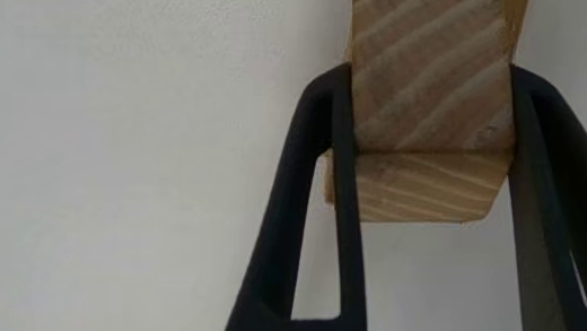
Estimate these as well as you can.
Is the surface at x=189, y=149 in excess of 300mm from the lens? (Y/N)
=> N
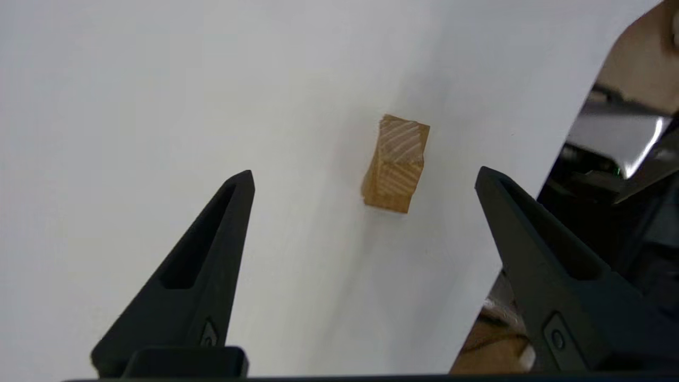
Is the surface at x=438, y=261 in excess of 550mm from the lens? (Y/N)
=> N
